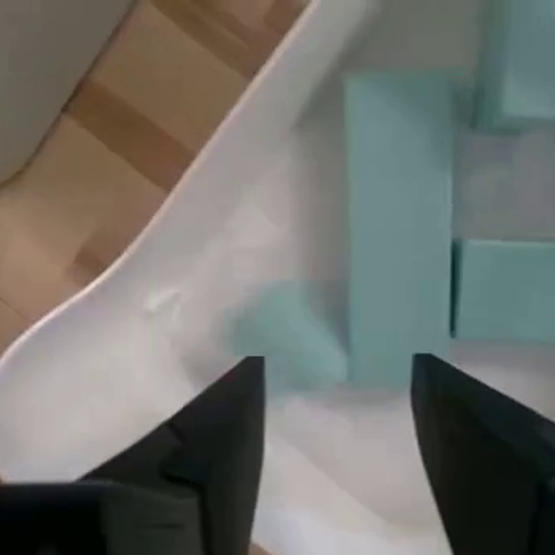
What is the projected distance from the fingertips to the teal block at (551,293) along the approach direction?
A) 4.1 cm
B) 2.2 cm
A
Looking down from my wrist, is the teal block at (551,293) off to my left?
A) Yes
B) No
B
